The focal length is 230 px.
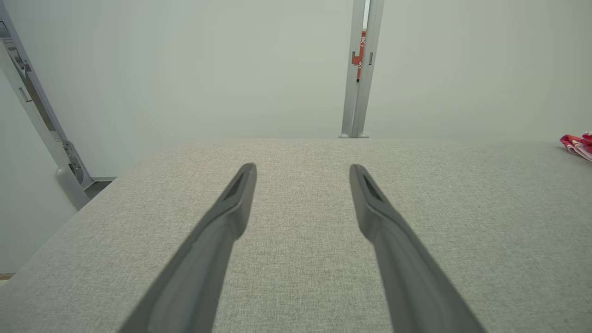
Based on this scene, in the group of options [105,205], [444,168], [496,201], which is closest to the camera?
[496,201]

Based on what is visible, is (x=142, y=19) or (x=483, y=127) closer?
(x=142, y=19)

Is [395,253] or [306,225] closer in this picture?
[395,253]

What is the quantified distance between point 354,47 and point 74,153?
1.038 m

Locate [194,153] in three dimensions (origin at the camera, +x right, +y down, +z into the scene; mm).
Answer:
(-185, -10, 412)

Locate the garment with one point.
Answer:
(578, 144)

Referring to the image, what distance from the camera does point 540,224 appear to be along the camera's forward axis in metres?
0.246

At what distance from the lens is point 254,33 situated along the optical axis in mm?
624

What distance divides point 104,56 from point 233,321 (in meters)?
0.815

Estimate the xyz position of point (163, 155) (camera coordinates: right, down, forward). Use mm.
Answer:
(-251, -7, 425)

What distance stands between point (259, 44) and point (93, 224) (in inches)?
22.42

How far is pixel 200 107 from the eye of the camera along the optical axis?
728 mm

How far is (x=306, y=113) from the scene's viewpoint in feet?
2.447

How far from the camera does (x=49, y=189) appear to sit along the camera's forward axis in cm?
56.3

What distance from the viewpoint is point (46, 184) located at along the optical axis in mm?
553

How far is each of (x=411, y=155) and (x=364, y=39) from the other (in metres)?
0.419

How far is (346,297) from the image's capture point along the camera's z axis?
188mm

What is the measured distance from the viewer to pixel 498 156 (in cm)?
38.7
